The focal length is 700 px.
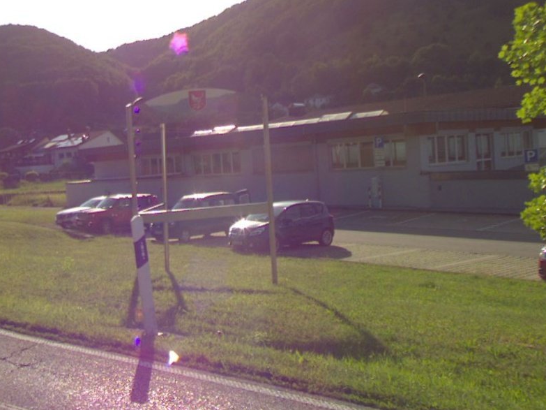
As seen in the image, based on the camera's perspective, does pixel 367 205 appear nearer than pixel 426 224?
No

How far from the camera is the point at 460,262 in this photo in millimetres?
21501

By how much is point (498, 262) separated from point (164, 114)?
40.5 ft

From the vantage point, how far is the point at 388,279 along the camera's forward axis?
53.4 ft

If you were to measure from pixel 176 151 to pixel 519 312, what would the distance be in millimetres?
40984

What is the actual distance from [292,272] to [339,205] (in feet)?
79.0

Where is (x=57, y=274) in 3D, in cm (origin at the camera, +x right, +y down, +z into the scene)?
(-397, 128, 1247)

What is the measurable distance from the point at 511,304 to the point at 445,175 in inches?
969

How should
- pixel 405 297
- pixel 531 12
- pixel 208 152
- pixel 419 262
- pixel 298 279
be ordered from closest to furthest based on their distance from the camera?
1. pixel 531 12
2. pixel 405 297
3. pixel 298 279
4. pixel 419 262
5. pixel 208 152

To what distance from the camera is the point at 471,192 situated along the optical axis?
3626 centimetres

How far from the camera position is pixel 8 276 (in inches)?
487

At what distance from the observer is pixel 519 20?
9243mm

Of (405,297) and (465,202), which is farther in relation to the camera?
(465,202)

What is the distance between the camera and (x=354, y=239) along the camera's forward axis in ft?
92.7

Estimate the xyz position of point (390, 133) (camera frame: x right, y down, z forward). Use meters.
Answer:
(5.94, -3.68, 38.44)

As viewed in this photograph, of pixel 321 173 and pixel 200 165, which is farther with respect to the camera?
pixel 200 165

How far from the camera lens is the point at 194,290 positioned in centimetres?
1112

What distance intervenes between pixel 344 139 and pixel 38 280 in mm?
30172

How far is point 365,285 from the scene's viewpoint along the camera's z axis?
1486 cm

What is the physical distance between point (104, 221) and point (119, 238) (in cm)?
335

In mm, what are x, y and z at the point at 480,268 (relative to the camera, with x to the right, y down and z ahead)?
(5375, 1612, 20248)

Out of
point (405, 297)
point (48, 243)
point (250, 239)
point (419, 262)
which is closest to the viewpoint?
point (405, 297)

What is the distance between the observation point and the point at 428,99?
2581 inches
